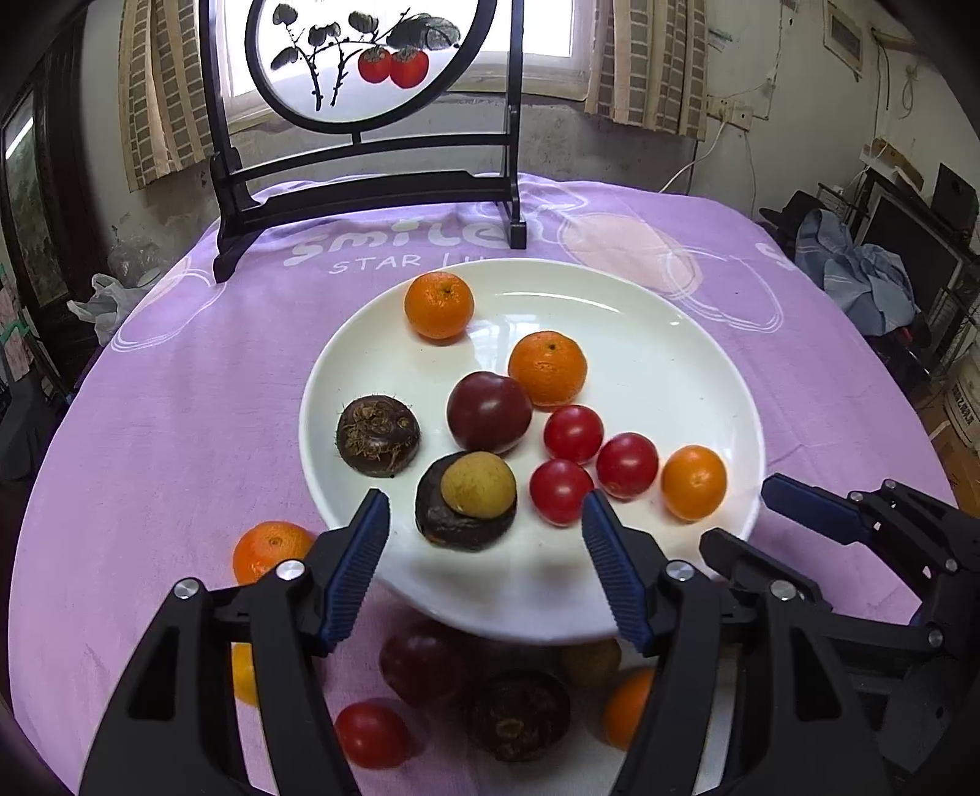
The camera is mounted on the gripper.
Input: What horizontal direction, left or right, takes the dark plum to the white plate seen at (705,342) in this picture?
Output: right
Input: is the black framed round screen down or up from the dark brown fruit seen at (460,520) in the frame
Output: up
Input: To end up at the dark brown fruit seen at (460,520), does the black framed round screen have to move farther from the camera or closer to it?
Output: closer
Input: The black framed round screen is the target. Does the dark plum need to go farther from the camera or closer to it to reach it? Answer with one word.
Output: farther
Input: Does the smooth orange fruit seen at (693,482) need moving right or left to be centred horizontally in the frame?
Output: left
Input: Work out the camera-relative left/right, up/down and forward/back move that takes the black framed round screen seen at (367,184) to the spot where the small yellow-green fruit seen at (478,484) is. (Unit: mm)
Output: right: 132, down: 280, back: 231
